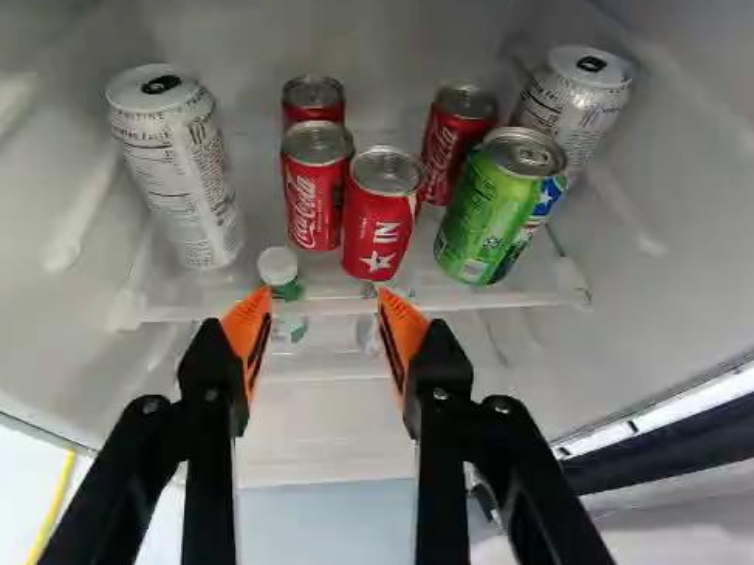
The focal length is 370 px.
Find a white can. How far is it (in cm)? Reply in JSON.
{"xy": [163, 113], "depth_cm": 21.1}
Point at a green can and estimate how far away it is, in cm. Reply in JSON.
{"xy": [497, 191], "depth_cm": 24.0}
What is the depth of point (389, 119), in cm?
47.4
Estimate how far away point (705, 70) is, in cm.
20.5
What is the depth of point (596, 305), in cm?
30.4
